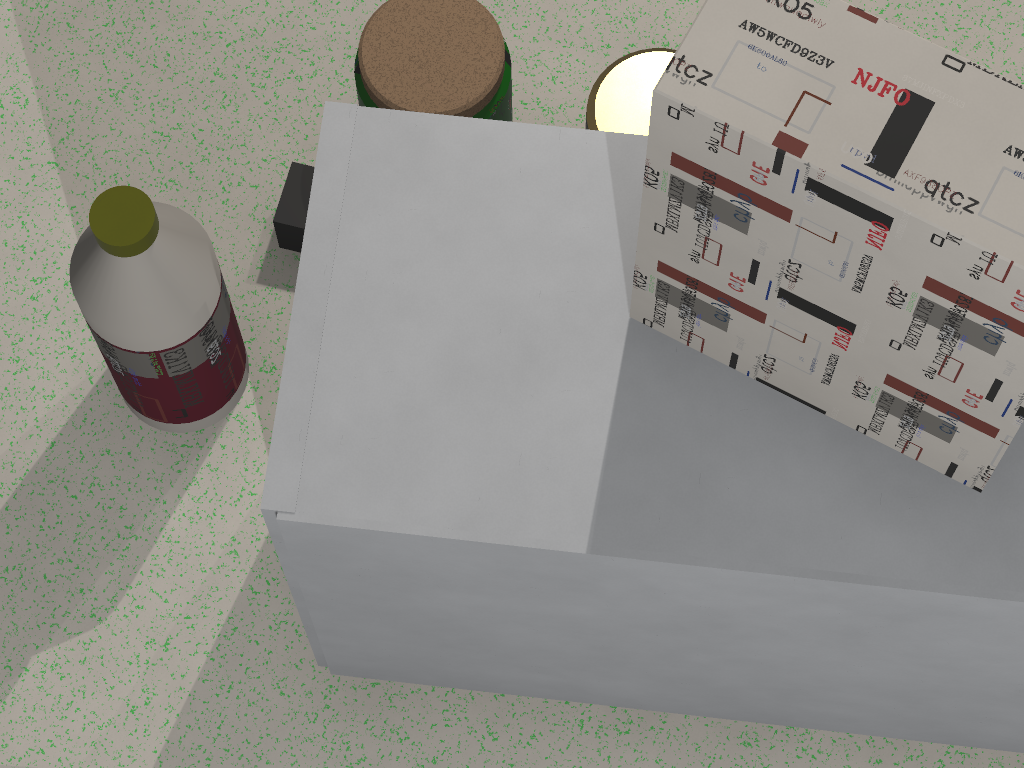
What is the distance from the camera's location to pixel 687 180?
33.45 inches

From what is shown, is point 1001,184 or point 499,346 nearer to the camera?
point 1001,184

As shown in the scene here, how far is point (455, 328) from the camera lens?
39.19 inches

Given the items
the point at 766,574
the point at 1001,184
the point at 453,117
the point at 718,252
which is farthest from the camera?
the point at 453,117

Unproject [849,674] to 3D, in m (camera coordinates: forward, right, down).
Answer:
(1.100, 0.154, 0.132)

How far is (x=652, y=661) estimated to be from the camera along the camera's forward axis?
112.1 centimetres

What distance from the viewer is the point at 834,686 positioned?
1.125 m

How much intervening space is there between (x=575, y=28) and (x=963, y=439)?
0.497 m

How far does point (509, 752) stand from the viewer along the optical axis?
1214 mm

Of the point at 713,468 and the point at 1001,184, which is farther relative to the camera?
the point at 713,468

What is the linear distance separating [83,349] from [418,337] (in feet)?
1.153

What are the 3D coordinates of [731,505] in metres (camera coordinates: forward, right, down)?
(0.969, 0.088, 0.049)

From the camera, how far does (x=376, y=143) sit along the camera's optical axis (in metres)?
1.024

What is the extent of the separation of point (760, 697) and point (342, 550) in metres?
0.264

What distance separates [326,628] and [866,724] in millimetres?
274

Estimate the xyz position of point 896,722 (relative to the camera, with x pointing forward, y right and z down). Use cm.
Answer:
(118.1, 18.8, 16.6)

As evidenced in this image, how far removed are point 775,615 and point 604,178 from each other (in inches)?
7.79

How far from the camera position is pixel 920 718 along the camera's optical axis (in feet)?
3.827

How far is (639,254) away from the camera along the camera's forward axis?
931 millimetres

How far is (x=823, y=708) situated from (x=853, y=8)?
46.0 centimetres

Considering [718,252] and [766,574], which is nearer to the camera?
[718,252]

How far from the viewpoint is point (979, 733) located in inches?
46.54

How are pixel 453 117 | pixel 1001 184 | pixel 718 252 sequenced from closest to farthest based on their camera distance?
pixel 1001 184 → pixel 718 252 → pixel 453 117
